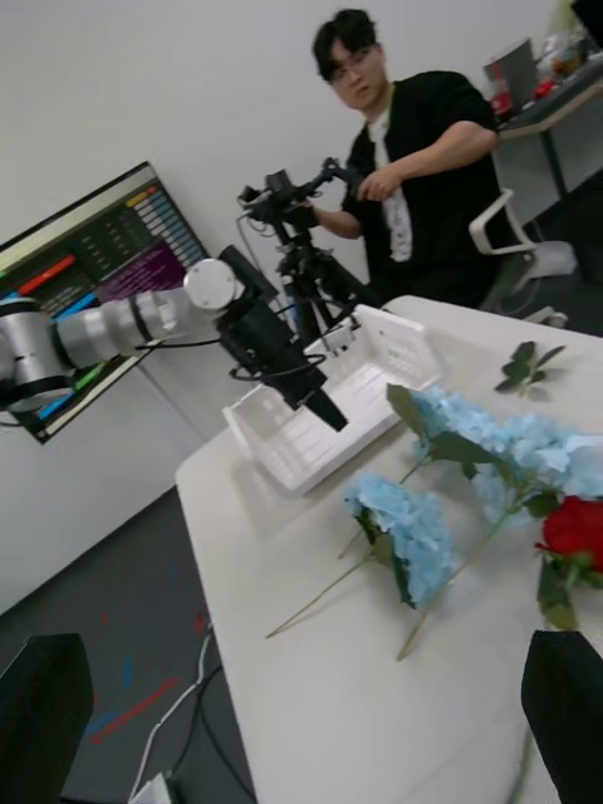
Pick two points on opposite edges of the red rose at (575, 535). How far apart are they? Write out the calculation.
Real size ≈ 5.5 cm
Edge pixels: (570, 556), (585, 501)
Apparent size = √((585 - 570)² + (556 - 501)²) = 57 px
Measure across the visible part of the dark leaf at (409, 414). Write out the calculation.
Real size ≈ 8.7 cm
Edge pixels: (391, 384), (421, 434)
Apparent size = √((421 - 391)² + (434 - 384)²) = 58 px
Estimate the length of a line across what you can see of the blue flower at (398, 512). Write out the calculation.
Real size ≈ 14.9 cm
Edge pixels: (370, 474), (447, 580)
Apparent size = √((447 - 370)² + (580 - 474)²) = 131 px
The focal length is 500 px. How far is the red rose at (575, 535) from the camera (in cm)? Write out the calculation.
Depth = focal length · real size / apparent size = 500 · 5.5 / 57 = 48.2 cm
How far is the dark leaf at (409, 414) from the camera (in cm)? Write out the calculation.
Depth = focal length · real size / apparent size = 500 · 8.7 / 58 = 75.0 cm
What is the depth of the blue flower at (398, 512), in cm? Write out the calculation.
Depth = focal length · real size / apparent size = 500 · 14.9 / 131 = 56.9 cm
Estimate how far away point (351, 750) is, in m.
0.489
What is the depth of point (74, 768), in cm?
164.0
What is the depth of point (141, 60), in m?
2.024
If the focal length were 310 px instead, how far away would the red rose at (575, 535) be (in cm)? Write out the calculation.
Depth = focal length · real size / apparent size = 310 · 5.5 / 57 = 29.9 cm
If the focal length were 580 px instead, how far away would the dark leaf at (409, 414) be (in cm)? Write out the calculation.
Depth = focal length · real size / apparent size = 580 · 8.7 / 58 = 87.0 cm
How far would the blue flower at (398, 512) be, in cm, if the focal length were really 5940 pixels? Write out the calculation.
Depth = focal length · real size / apparent size = 5940 · 14.9 / 131 = 675.6 cm
